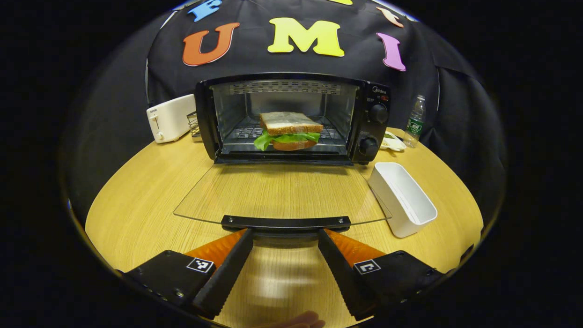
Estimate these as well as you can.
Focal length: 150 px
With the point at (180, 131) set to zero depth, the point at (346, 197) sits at -19.3 cm.
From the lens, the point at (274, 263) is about 13.8 cm away.
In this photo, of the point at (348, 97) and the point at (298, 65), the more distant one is the point at (298, 65).
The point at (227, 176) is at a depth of 27.8 cm.
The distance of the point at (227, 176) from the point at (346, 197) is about 22.7 cm.
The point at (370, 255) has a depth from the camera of 7.7 cm.
